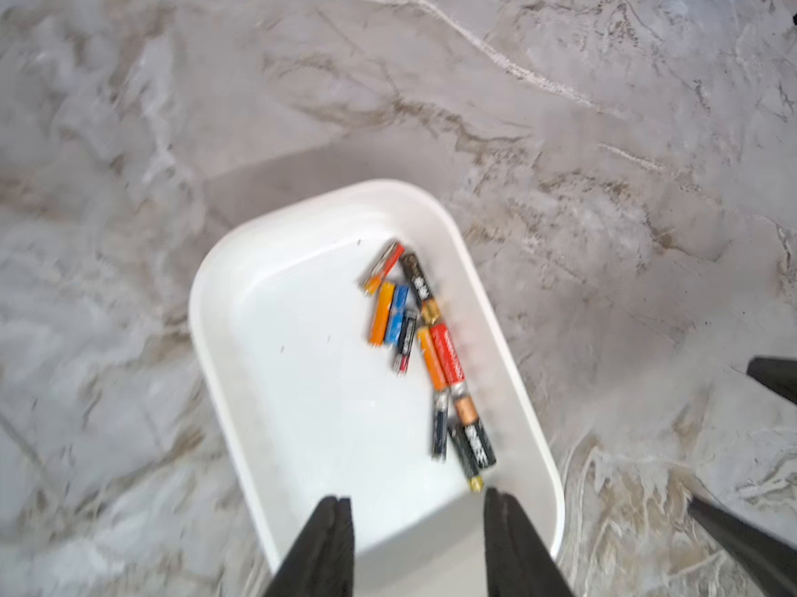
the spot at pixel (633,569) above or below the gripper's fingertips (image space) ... below
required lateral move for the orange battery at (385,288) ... left
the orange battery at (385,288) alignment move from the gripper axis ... 1.0 inches to the left, then 3.1 inches down
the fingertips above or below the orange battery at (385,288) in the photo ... below
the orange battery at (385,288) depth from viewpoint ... 13.0 inches
